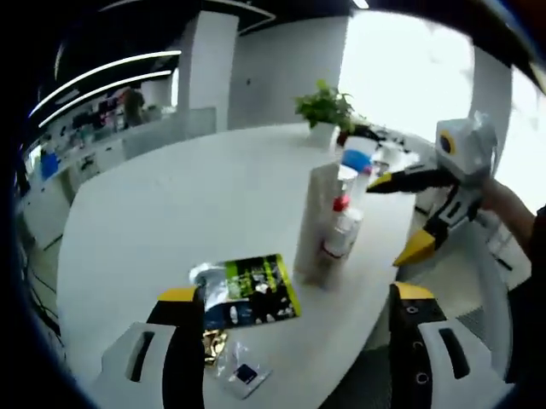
The distance from the camera to the potted plant at (323, 108) comes out to 87 cm.
Measured point to point, the potted plant at (323, 108) and the tube at (316, 223) are 89 cm apart.
Checking the spot at pixel (412, 298) against the spot at pixel (364, 262), the farther from the camera turns out to be the spot at pixel (364, 262).
